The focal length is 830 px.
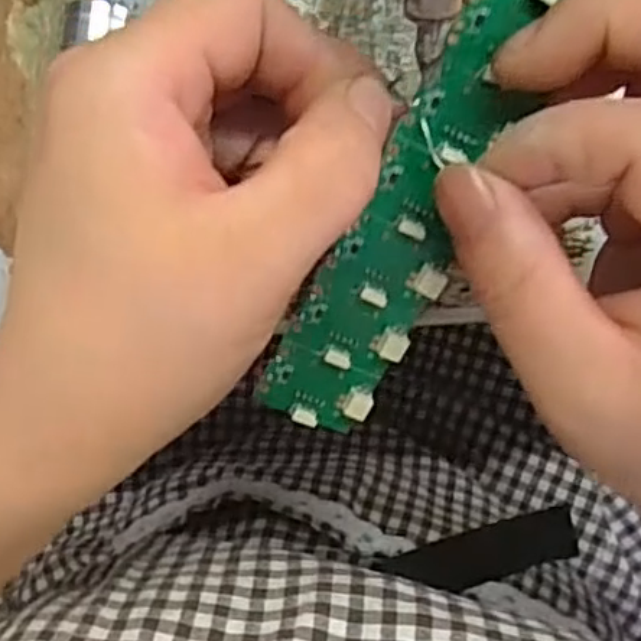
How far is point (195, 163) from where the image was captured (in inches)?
6.70

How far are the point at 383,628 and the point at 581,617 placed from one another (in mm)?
172

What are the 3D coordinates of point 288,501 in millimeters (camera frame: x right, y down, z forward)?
(-14, 80, 357)

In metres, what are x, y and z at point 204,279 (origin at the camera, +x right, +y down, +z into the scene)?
(-0.023, -0.008, 0.161)

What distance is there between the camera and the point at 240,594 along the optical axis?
245 millimetres

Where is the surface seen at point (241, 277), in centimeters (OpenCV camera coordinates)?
(-1.6, -0.8, 16.4)

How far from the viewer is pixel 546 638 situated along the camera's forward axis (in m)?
0.240

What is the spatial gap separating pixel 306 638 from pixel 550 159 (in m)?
0.141

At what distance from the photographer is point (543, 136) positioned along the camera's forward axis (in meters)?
0.177

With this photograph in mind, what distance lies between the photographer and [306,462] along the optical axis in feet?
1.329

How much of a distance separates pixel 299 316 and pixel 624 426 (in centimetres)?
8.2

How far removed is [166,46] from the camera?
0.163m

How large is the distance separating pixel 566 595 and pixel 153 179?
0.986 ft

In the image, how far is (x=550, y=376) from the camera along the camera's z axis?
188 millimetres

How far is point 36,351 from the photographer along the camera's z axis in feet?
0.558

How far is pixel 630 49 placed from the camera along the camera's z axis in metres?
0.181
